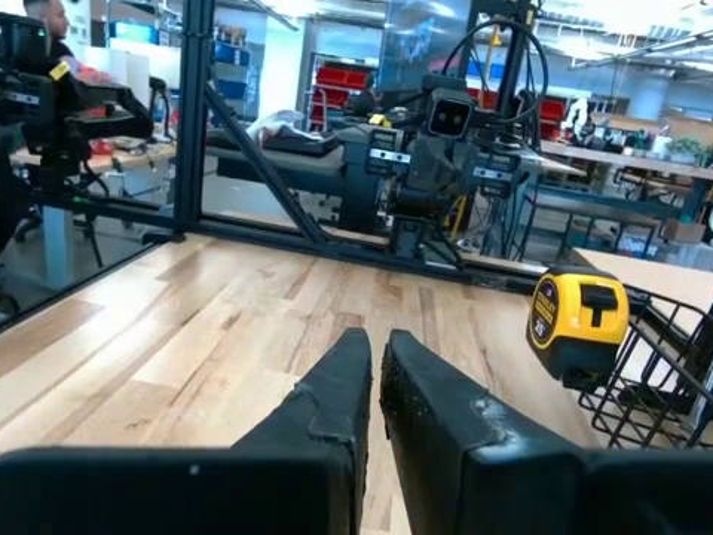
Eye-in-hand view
The distance from the camera to the surface at <320, 207> is 1.108 m.
Relative to the camera, the surface at <703, 344> sits at a depth of 0.480 m.
Of the surface at <559, 240> and the surface at <418, 332>, the one sitting further away is the surface at <559, 240>.
The depth of the surface at <528, 361> is 0.545 m.
